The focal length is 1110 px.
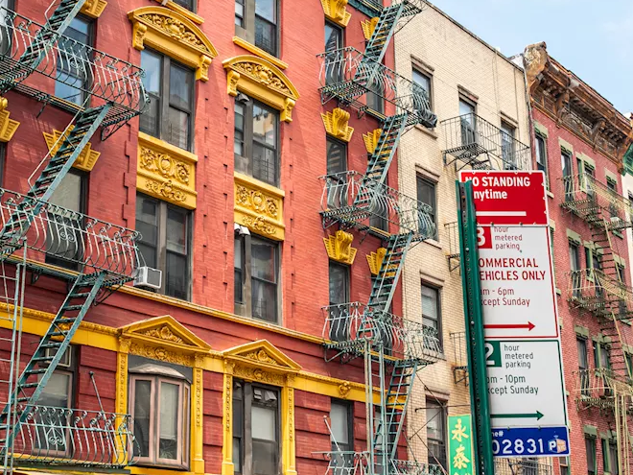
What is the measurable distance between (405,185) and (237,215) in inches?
308

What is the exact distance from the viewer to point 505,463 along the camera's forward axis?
34.4 meters

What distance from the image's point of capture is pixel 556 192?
41505 millimetres

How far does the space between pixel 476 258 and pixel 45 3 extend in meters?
16.1

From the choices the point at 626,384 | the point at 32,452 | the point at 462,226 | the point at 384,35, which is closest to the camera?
the point at 462,226

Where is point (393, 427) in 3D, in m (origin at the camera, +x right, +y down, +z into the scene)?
(1.99, 4.90, 29.21)

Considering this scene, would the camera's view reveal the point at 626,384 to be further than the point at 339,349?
Yes

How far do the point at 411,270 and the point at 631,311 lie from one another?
50.6 ft

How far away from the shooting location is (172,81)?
25126mm

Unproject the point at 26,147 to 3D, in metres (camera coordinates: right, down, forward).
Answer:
(-5.57, -1.73, 21.11)

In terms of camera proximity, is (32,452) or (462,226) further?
(32,452)

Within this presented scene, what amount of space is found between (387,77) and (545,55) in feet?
37.4

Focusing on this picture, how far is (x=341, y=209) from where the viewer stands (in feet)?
93.7

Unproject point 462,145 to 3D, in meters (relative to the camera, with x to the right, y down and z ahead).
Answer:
(4.55, -2.88, 34.84)

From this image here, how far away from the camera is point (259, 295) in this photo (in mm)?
26633

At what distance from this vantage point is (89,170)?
22.3m

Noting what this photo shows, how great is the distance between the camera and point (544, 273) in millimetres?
8408

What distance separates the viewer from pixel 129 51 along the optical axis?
23.9 m

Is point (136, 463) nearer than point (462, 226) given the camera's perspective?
No

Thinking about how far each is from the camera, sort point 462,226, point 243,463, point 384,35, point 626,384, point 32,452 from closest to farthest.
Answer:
1. point 462,226
2. point 32,452
3. point 243,463
4. point 384,35
5. point 626,384

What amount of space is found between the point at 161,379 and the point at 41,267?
3.94 m

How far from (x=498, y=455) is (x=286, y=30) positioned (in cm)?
2217

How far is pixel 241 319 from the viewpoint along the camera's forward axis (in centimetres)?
2520
